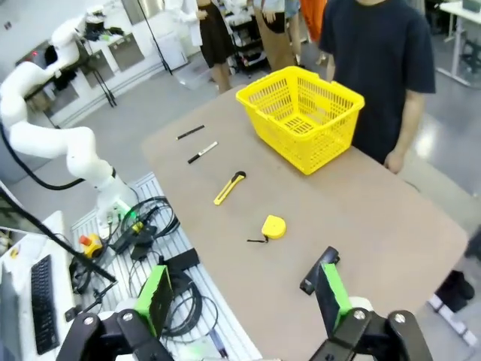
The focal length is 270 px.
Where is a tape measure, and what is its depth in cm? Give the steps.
Position in the image: (274, 226)
Endpoints: (261, 242), (281, 218)
Apparent size = sqrt((281 - 261)^2 + (242 - 218)^2) = 31 px
Actual size: about 8.4 cm
Depth = focal length * actual size / apparent size = 270 * 8.4 / 31 = 73.2 cm
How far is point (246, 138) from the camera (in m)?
1.011
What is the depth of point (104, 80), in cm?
370.8
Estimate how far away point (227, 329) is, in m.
0.710
